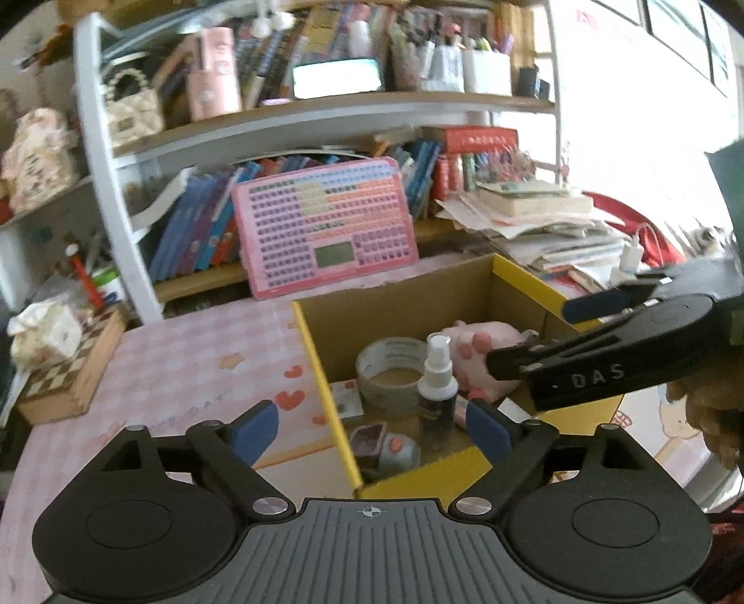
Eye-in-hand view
If the gripper picked up the spray bottle, would it bring it closer to the camera or farther from the camera to place it at the yellow box @ x=489, y=288?
Options: farther | closer
farther
The spray bottle stays put while the tape roll is moved to it. Is that move closer to the camera or farther from the camera?
Options: closer | farther
closer
Given a maximum jaw aperture of 45mm, is the spray bottle too wide to be grasped between the jaws?
Options: Yes | No
No
